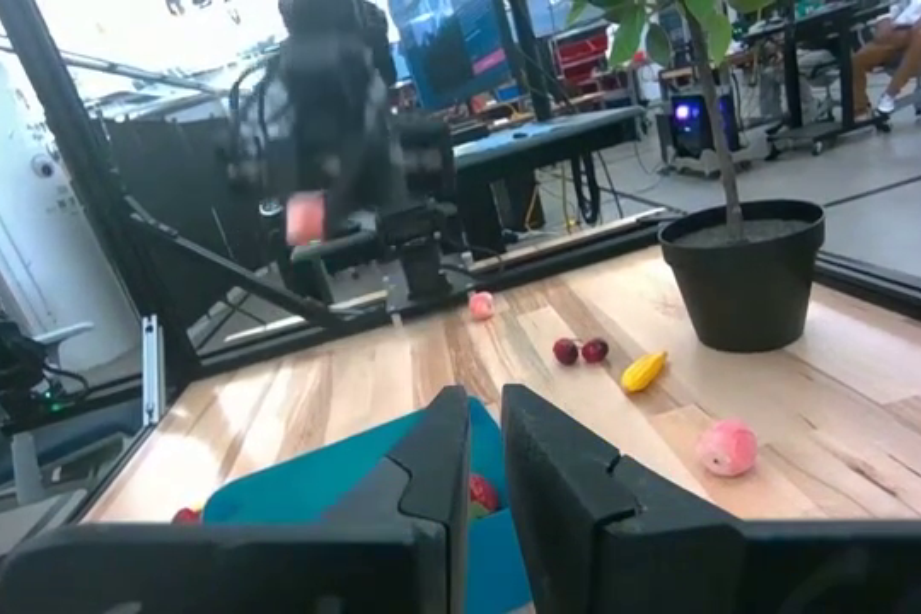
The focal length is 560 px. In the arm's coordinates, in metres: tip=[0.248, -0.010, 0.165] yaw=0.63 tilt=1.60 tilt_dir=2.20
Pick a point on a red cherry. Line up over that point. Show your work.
Red cherry: pixel (563, 348)
Going straight down, the gripper lands: below the picture
Error right in the picture ≈ 0.072 m
Error up in the picture ≈ 0.377 m
Picture right, in the arm's axes = (cos(yaw), sin(yaw)) = (cos(0.63), sin(0.63)) = (0.808, 0.589)
Picture up, in the arm's axes = (-sin(yaw), cos(yaw)) = (-0.589, 0.808)
Move = error right × picture right + error up × picture up = 0.072 × (0.808, 0.589) + 0.377 × (-0.589, 0.808) = (-0.164, 0.347) m
Goal = tip + move = (0.248, -0.010) + (-0.164, 0.347) = (0.084, 0.337) m
Length of the move = √((-0.164)² + 0.347²) = 0.384 m
Lined up before moving (within 0.02 m)? 0.384 ≥ 0.02, so no
